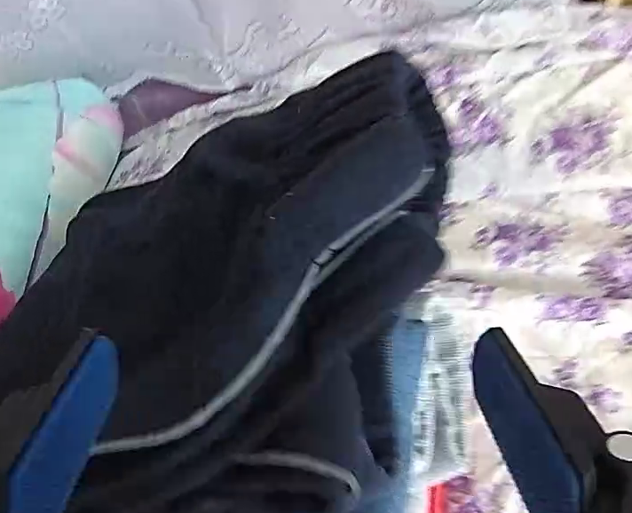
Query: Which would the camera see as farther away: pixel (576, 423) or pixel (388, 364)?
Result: pixel (388, 364)
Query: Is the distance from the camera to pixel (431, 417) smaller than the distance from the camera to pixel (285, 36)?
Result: yes
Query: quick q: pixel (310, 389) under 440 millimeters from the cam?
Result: yes
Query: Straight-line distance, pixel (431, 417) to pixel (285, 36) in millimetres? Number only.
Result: 347
